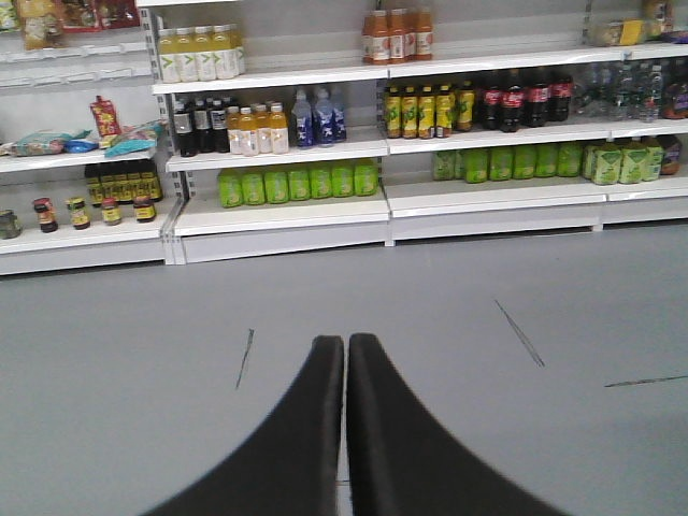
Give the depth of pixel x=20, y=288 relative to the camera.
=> About 215.8cm
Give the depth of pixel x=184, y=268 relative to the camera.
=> About 222.6cm
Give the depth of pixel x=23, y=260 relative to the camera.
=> About 219.5cm
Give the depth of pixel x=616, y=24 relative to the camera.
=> About 213.6cm
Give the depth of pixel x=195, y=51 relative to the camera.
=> About 201.2cm
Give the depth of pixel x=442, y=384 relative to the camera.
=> About 148.2cm
